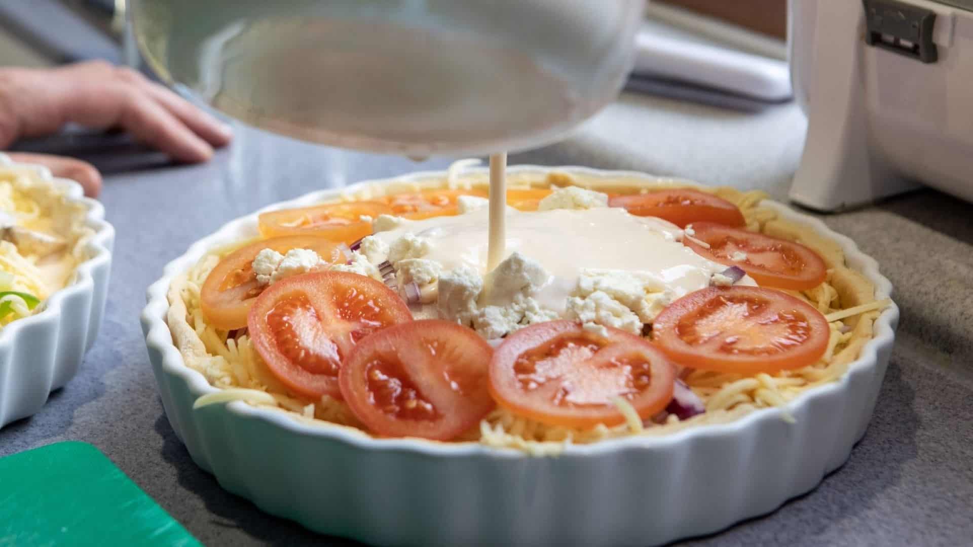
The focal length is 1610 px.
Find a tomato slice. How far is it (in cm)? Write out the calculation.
Position in the image: (579, 374)
Edge pixels: (489, 370), (674, 380)
Size in the image = √((674 − 489)² + (380 − 370)²) = 185 px
Real size ≈ 6.5 cm
Distance from the camera = focal length × real size ÷ size in the image = 1610 × 6.5 ÷ 185 = 56.6 cm
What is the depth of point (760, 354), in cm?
58.5
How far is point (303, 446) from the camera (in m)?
0.55
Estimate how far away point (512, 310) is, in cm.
60.1
